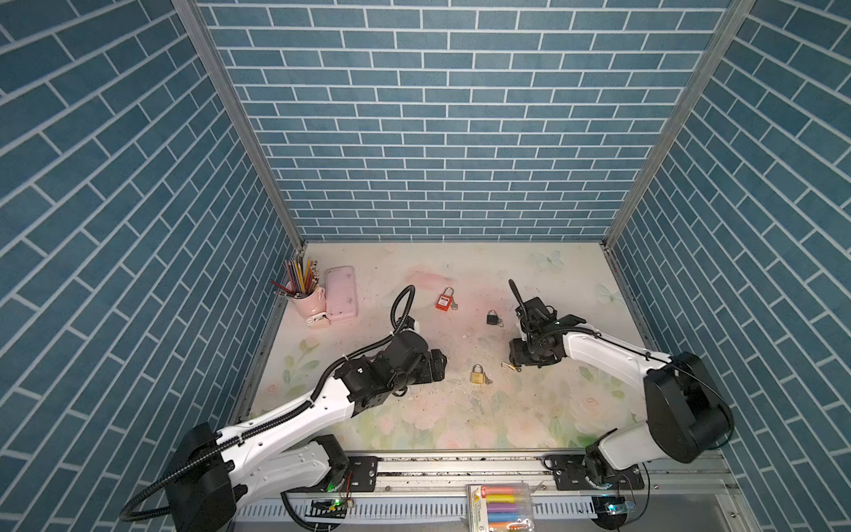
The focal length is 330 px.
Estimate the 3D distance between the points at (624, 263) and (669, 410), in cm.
85.0
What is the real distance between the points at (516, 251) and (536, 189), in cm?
24.4
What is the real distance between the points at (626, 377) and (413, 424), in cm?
52.5
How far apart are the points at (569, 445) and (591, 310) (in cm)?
42.9
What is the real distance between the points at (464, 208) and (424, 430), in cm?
71.8
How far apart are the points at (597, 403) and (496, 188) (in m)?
0.704
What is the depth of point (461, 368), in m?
0.909
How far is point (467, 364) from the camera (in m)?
0.919
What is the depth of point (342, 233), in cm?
126.0
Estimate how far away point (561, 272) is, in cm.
115.4
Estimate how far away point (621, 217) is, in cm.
117.8
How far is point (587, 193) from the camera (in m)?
1.114
